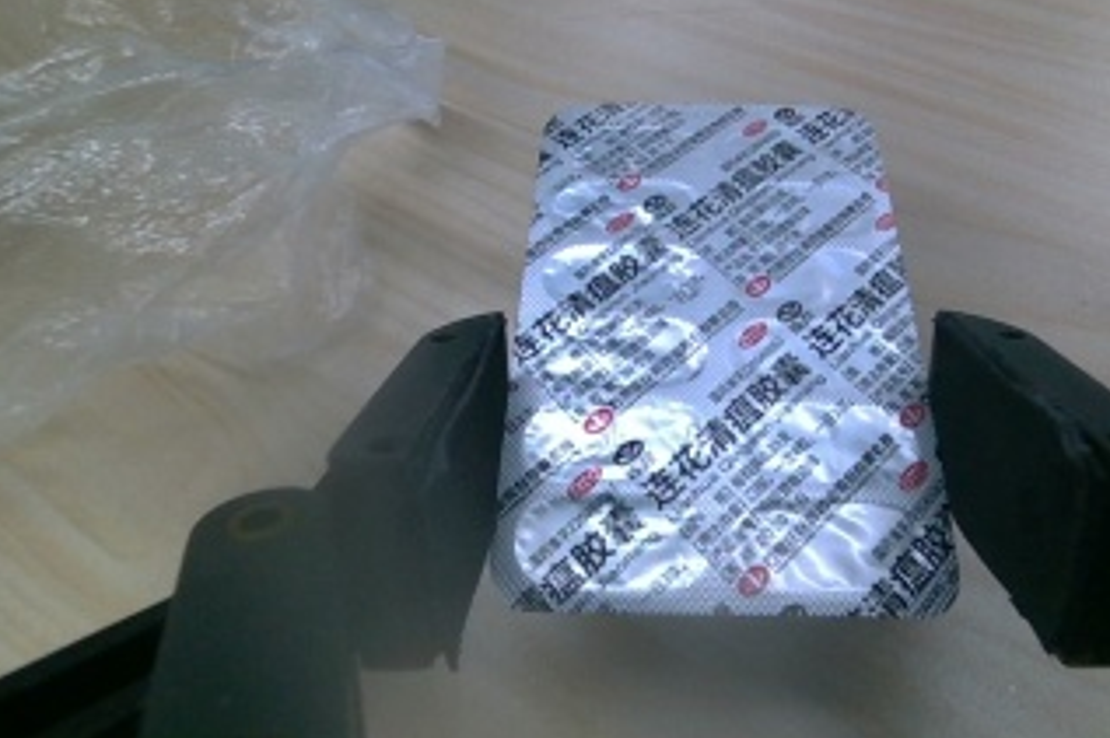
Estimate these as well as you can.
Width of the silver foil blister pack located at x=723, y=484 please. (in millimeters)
49 millimeters.
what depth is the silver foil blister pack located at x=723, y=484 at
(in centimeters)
8.5 centimeters.
